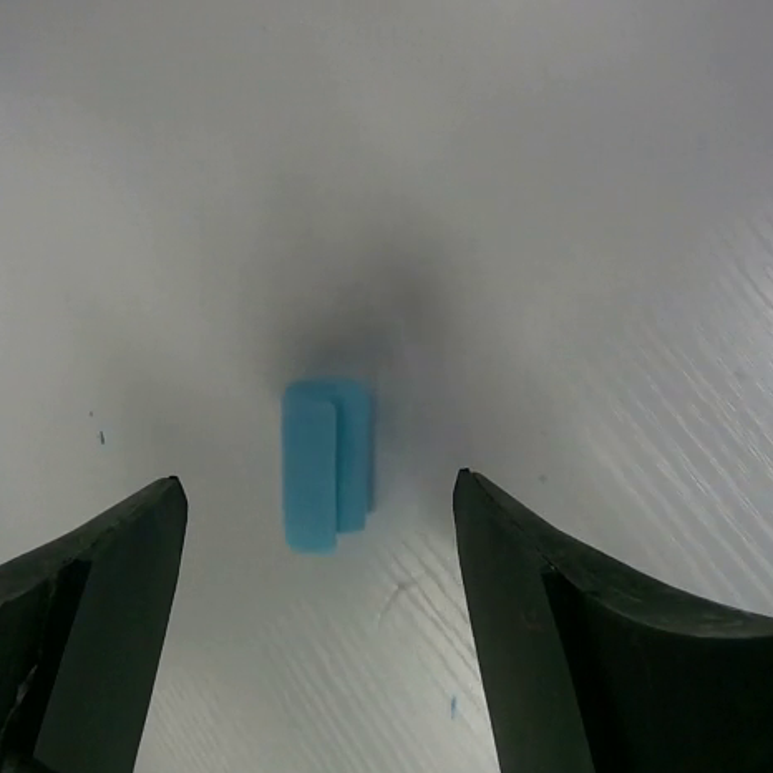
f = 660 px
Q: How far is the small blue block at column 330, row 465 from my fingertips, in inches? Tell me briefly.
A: About 0.7 in.
